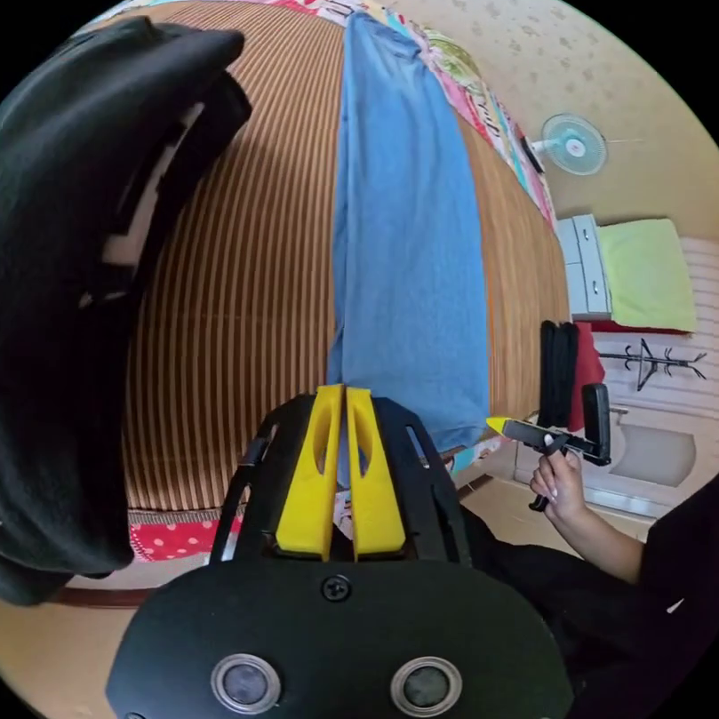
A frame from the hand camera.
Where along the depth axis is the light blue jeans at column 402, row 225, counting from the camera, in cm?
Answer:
31.7 cm
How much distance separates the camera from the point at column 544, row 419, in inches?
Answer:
28.9 in
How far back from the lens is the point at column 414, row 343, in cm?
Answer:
32.4 cm
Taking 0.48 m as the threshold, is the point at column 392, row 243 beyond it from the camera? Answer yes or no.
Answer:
No
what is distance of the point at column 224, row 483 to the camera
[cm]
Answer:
19.6 cm
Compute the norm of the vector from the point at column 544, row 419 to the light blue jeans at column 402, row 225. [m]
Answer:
0.825 m
